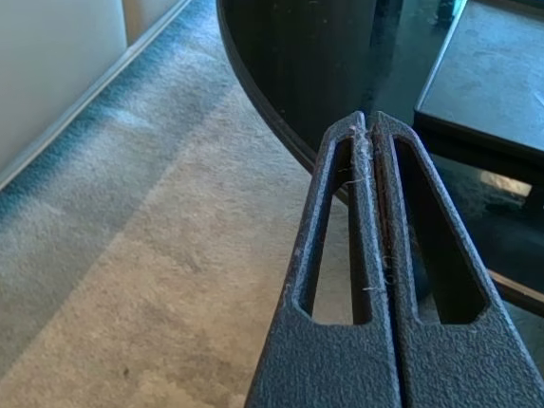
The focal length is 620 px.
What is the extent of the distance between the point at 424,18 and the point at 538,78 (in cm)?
14.1

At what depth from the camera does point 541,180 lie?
0.50 m

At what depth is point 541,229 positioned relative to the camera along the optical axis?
47.0 cm

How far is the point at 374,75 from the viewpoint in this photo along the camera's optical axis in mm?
589

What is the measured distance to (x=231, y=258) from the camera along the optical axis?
993 mm

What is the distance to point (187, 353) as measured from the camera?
886 mm

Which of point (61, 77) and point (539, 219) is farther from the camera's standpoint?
point (61, 77)

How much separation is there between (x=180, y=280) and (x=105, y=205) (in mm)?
203

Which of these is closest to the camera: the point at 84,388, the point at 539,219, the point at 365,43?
the point at 539,219

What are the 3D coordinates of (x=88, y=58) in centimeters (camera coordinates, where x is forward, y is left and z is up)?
(99.9, 29.0, 23.1)

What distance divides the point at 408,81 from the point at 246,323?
1.550ft

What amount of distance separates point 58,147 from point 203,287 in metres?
0.42

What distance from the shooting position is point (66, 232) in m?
1.02

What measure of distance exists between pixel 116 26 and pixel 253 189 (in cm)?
35.9

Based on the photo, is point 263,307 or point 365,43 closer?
point 365,43

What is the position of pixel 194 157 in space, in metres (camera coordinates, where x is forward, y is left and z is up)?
(1.129, 0.139, 0.083)

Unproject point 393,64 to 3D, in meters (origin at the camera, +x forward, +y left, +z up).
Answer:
(0.600, -0.119, 0.136)

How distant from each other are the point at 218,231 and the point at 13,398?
0.37 meters

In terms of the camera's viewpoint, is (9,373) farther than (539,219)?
Yes

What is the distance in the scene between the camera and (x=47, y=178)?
1101 millimetres

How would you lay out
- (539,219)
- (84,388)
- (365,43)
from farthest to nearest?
(84,388), (365,43), (539,219)

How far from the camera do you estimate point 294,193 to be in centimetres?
105.9

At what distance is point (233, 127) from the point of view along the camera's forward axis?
1.17 m
